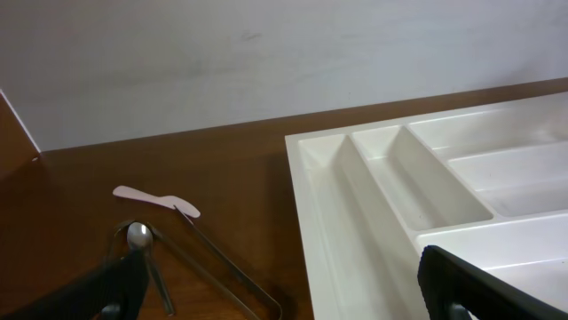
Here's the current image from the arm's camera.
I need to center on the spoon at (138, 234). Shift left or right?
1) right
2) left
-> 2
Would a 100mm advance of the TCP along its approach vector fall short of the spoon at (138, 234)?
1) Yes
2) No
-> 1
